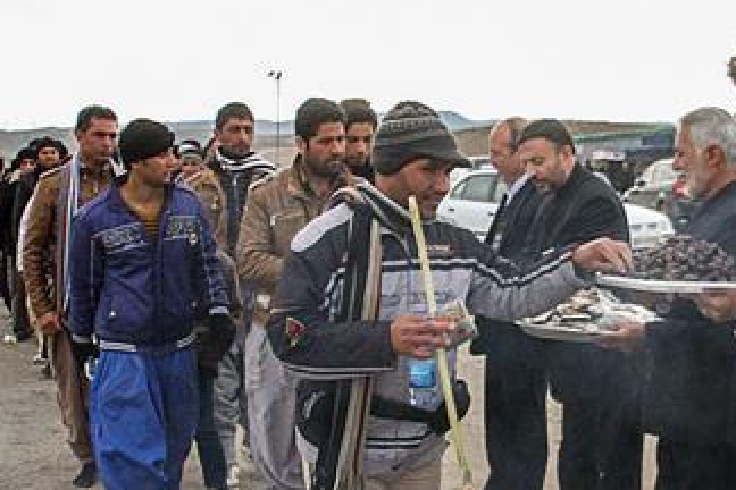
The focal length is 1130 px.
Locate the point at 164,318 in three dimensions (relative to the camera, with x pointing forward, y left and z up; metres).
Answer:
(5.58, 0.96, -0.36)

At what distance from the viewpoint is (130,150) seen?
558 cm

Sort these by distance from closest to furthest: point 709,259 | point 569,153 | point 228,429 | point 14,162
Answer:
point 709,259 < point 569,153 < point 228,429 < point 14,162

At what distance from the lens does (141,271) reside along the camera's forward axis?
553 cm

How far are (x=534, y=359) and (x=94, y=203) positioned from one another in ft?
7.46

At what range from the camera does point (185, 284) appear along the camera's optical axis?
565 centimetres

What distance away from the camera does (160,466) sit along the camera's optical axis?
5627 mm

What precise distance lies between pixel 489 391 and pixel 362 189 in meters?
2.69

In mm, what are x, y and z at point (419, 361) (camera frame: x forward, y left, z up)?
(3569, -162, -369)

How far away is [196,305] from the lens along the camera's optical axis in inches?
226

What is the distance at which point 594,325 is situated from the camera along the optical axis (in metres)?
4.13

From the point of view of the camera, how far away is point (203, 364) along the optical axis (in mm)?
6054

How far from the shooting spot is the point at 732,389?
3601 mm

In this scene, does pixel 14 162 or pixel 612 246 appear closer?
pixel 612 246

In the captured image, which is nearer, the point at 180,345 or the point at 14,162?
the point at 180,345

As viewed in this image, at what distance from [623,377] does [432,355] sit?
1.85m

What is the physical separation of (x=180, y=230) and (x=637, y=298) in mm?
2363

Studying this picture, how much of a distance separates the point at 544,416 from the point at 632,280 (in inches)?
92.2

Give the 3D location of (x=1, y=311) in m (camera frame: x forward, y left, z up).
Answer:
(14.98, 4.55, -0.86)

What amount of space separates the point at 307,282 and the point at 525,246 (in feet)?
7.18

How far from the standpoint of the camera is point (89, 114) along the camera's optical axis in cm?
648

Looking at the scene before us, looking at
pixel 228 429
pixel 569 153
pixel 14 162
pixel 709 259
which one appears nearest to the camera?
pixel 709 259
